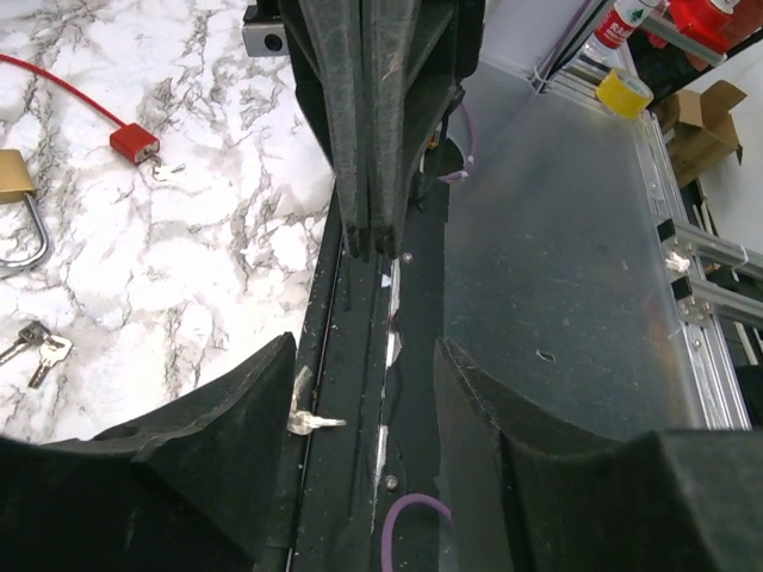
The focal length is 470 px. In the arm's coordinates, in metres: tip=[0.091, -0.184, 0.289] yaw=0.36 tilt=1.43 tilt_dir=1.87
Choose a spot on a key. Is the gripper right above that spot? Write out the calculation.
Key: at (56, 348)
Where the gripper would land: (256, 483)
Offset right in the picture ≈ -0.167 m
Offset up in the picture ≈ 0.088 m
Picture right, in the arm's axes = (cos(yaw), sin(yaw)) = (cos(0.36), sin(0.36)) = (0.936, 0.352)
Picture up, in the arm's axes = (-sin(yaw), cos(yaw)) = (-0.352, 0.936)
Move = offset right · picture right + offset up · picture up = -0.167 · (0.936, 0.352) + 0.088 · (-0.352, 0.936) = (-0.187, 0.024) m
Target = tip + move = (0.091, -0.184) + (-0.187, 0.024) = (-0.096, -0.160) m
Distance to move = √((-0.187)² + 0.024²) = 0.189 m
Lined up (within 0.02 m)? 0.189 ≥ 0.02, so no
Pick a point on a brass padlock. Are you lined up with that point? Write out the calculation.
Brass padlock: at (17, 185)
Where the gripper would land: (256, 483)
Offset right in the picture ≈ -0.233 m
Offset up in the picture ≈ 0.220 m
Picture right, in the arm's axes = (cos(yaw), sin(yaw)) = (cos(0.36), sin(0.36)) = (0.936, 0.352)
Picture up, in the arm's axes = (-sin(yaw), cos(yaw)) = (-0.352, 0.936)
Move = offset right · picture right + offset up · picture up = -0.233 · (0.936, 0.352) + 0.220 · (-0.352, 0.936) = (-0.296, 0.124) m
Target = tip + move = (0.091, -0.184) + (-0.296, 0.124) = (-0.205, -0.060) m
Distance to move = √((-0.296)² + 0.124²) = 0.321 m
Lined up (within 0.02 m)? 0.321 ≥ 0.02, so no
